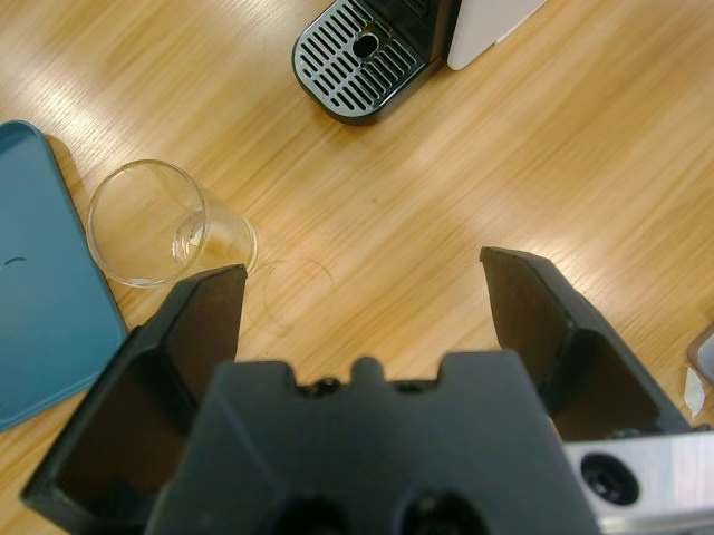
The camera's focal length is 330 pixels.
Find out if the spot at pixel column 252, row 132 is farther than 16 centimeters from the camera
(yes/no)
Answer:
Yes
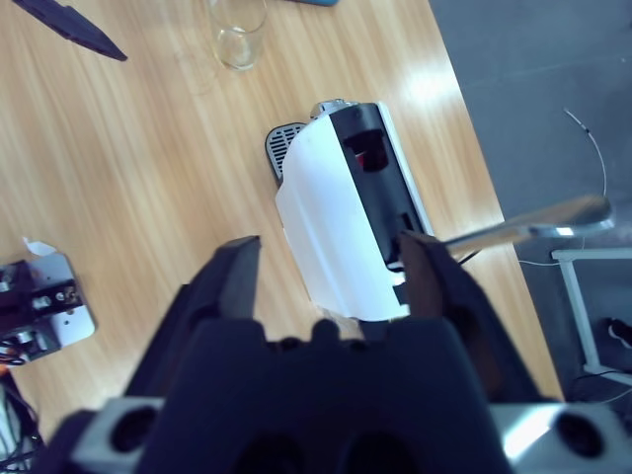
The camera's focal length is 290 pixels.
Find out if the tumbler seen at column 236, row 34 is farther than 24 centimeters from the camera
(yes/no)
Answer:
Yes
